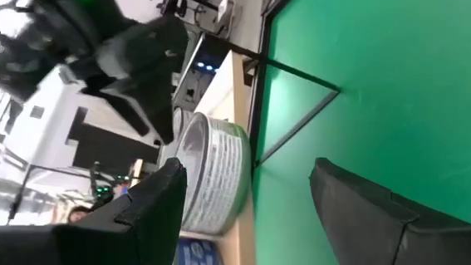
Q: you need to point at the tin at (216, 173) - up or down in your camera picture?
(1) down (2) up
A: 1
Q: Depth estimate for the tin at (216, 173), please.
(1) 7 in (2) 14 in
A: 1
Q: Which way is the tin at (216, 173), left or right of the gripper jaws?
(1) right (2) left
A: 2
